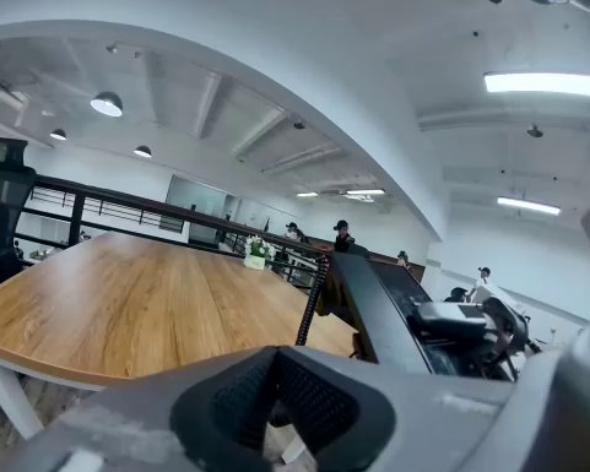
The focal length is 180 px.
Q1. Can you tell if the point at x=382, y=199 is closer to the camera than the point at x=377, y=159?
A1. No.

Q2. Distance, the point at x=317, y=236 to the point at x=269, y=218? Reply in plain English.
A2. A straight line from the point at x=317, y=236 to the point at x=269, y=218 would be 170 centimeters long.

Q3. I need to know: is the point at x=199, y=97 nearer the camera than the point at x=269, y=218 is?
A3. Yes.

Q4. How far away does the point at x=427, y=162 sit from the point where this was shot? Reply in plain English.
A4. Along the camera's viewing axis, the point at x=427, y=162 is 285 centimeters out.

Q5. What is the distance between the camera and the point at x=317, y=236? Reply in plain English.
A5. The estimated depth of the point at x=317, y=236 from the camera is 621 centimeters.

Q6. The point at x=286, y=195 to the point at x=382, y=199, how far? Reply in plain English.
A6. The distance of the point at x=286, y=195 from the point at x=382, y=199 is about 295 centimeters.

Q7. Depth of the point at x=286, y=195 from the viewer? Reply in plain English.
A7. The camera sees the point at x=286, y=195 at a depth of 617 centimeters.

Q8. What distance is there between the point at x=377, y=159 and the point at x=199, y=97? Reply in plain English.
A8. Taking depth into account, the point at x=377, y=159 and the point at x=199, y=97 are 322 centimeters apart.

